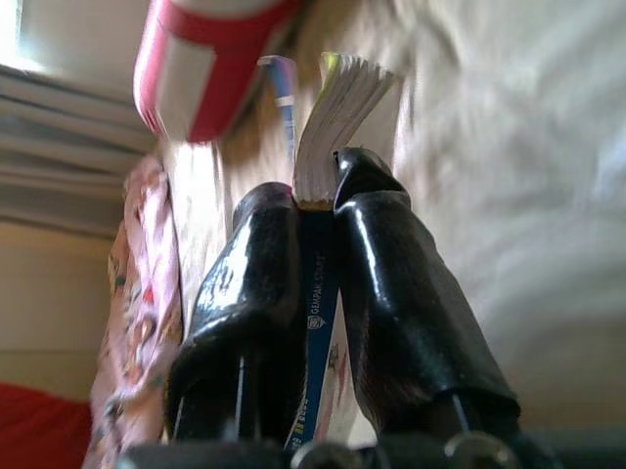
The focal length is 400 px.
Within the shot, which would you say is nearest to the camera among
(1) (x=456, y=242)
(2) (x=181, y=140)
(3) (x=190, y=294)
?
(1) (x=456, y=242)

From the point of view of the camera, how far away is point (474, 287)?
0.766 ft

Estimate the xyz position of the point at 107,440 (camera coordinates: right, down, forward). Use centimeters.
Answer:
(-45.6, 47.2, 87.8)

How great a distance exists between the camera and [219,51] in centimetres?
56.5

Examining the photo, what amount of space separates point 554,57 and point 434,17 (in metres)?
0.148

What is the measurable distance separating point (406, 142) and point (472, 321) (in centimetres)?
28.0

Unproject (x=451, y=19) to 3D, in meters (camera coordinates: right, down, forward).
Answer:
(0.117, -0.174, 0.318)

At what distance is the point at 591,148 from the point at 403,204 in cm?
17.5

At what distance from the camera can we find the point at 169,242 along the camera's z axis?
1.010 metres

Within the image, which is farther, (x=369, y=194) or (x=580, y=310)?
(x=580, y=310)

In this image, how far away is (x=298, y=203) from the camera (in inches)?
3.11

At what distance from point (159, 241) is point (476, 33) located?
0.909 meters

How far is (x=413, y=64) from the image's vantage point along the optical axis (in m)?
0.350

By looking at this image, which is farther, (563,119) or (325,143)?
(563,119)

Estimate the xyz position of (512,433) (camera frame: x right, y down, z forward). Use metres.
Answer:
(0.032, 0.032, 0.060)

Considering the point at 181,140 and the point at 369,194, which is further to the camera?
the point at 181,140

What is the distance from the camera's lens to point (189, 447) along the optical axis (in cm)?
5.3

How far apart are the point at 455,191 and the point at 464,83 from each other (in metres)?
0.087

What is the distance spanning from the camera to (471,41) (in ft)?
0.956

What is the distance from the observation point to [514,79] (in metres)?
0.245

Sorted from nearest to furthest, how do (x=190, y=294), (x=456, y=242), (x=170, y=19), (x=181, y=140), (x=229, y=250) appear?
1. (x=229, y=250)
2. (x=456, y=242)
3. (x=170, y=19)
4. (x=181, y=140)
5. (x=190, y=294)

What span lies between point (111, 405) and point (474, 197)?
1.172 metres

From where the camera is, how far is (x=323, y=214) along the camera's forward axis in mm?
79
